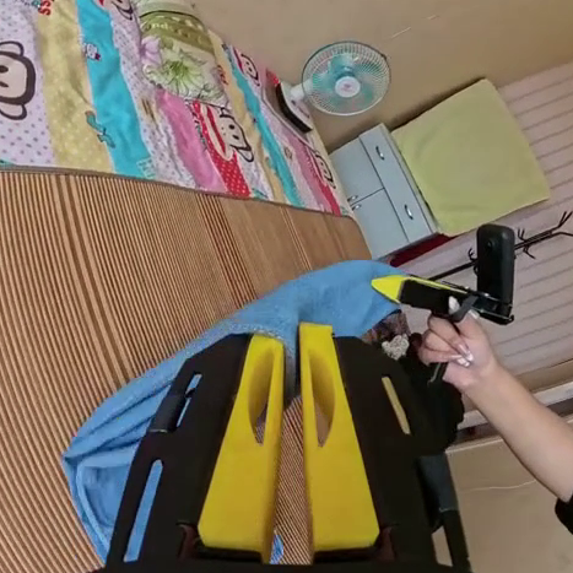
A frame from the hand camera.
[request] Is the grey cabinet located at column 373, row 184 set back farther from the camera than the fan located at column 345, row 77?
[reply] yes
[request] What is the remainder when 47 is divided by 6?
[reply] The remainder is 5.
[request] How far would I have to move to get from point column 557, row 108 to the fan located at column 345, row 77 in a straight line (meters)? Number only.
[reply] 2.47
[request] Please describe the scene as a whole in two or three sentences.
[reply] A yellow and black gripper is positioned over a blue cloth lying on a brown striped mat, and a hand at the right holds a similar device. Colourful bedding with cartoon faces lies along the upper left of the mat. In the background there are a fan, a small grey cabinet and a yellow-green cloth.
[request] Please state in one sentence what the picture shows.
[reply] The picture shows a yellow and black gripper above a blue cloth on a brown striped mat, while a person's hand holds another such device nearby.
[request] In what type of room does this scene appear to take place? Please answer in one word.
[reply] Bedroom
